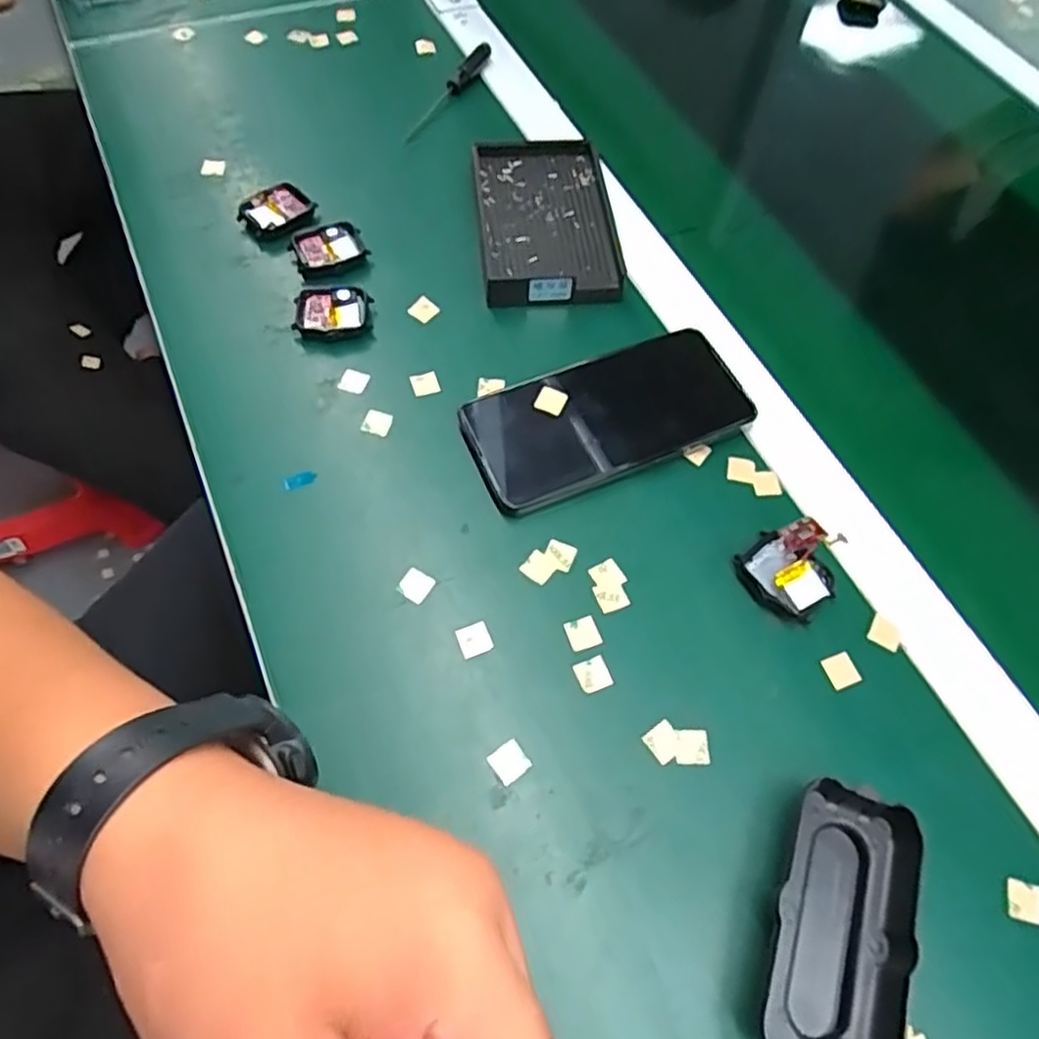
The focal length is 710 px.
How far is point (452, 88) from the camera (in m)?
0.559
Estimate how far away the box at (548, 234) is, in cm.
49.5
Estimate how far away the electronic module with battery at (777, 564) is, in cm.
36.8
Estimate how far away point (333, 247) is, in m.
0.472
